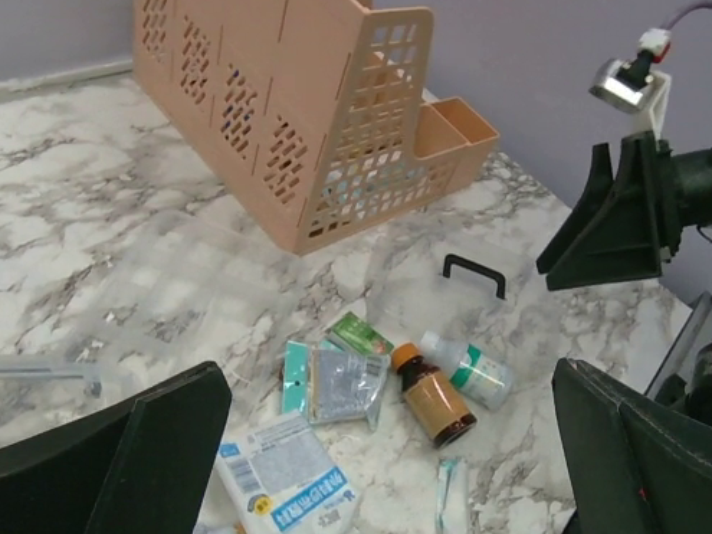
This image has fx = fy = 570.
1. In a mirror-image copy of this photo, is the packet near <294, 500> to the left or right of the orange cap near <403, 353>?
right
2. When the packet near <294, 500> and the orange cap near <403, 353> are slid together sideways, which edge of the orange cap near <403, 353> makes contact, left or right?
left
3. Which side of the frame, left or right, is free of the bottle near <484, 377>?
left
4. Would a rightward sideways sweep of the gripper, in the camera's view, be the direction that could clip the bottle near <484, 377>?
yes
